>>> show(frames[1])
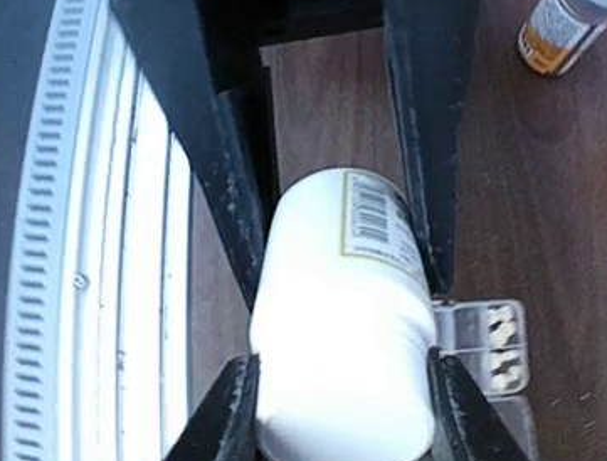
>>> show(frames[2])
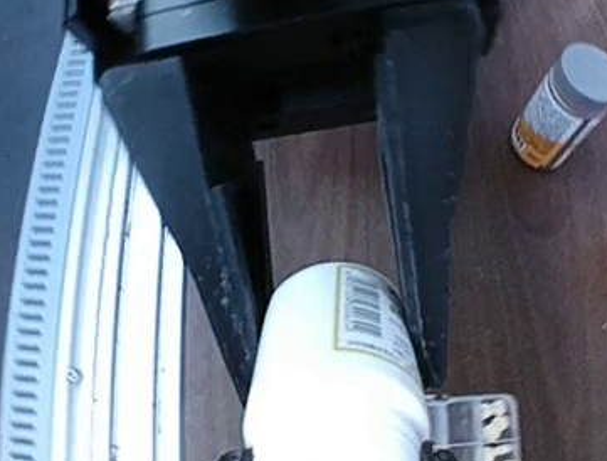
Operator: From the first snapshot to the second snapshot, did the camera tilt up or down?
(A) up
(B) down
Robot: (A)
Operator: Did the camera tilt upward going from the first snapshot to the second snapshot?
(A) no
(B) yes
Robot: (B)
